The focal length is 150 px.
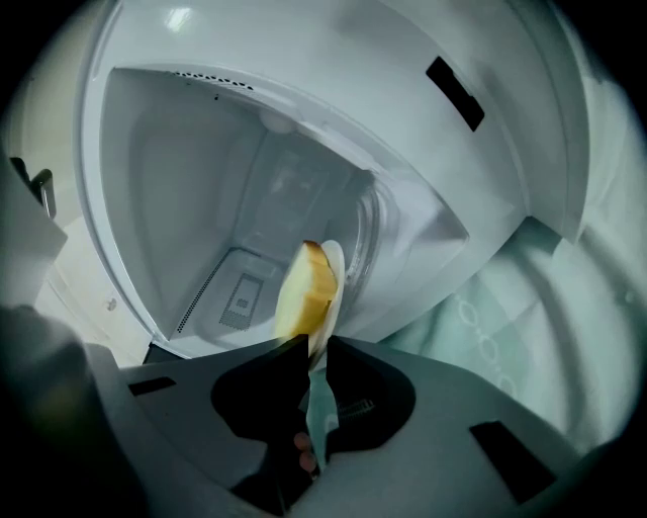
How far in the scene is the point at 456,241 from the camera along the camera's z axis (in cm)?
6.1

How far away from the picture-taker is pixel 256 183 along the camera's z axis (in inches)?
10.67

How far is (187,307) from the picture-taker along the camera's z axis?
0.19 meters

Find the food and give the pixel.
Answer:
(302,289)

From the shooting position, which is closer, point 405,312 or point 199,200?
point 405,312

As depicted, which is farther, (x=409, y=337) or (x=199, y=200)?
(x=199, y=200)

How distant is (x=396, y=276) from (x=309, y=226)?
0.869 ft

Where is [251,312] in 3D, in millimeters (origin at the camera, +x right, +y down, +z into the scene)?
(-144, 108, 285)

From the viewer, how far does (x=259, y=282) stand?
1.131ft

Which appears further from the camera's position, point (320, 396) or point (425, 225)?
point (320, 396)

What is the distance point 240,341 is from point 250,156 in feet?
1.05

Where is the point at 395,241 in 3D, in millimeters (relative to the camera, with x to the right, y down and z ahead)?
(52, -12, 101)

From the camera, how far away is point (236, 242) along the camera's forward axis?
0.34 meters

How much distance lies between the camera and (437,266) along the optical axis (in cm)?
6.8

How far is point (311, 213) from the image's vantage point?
317 millimetres

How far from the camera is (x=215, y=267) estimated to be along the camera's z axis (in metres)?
0.28

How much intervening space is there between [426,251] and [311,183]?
0.26 metres

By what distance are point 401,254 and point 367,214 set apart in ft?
0.21
